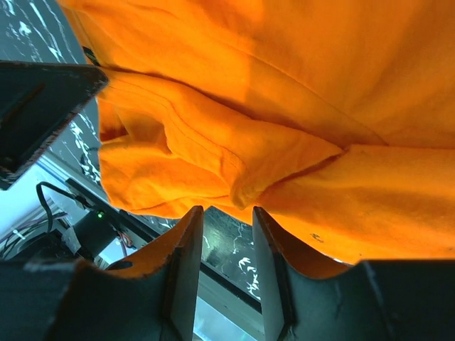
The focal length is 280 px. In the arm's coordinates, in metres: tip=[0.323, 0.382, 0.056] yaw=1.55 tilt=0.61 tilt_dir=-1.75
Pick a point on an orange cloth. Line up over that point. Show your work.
Orange cloth: at (306, 110)
Going straight down, the gripper lands at: (234, 201)
Offset right in the image ≈ 0.021 m
Offset up in the image ≈ 0.051 m
Image right, in the arm's axes = (cos(yaw), sin(yaw)) = (cos(1.55), sin(1.55)) = (0.021, 1.000)
Image up, in the arm's axes = (-sin(yaw), cos(yaw)) = (-1.000, 0.021)
Move = offset right · image right + offset up · image up = 0.021 · (0.021, 1.000) + 0.051 · (-1.000, 0.021) = (-0.051, 0.022) m
Goal = tip + move = (0.323, 0.382) + (-0.051, 0.022) = (0.272, 0.404) m
Distance to move = √((-0.051)² + 0.022²) = 0.056 m
Already lined up (within 0.02 m)? 0.056 ≥ 0.02, so no
